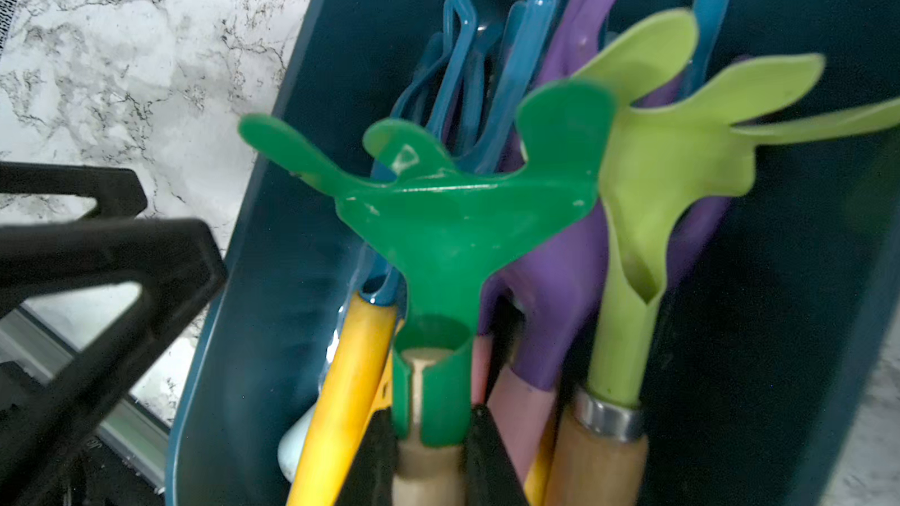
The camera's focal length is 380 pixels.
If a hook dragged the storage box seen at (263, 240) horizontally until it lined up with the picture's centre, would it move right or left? Right
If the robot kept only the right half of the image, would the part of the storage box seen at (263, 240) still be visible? No
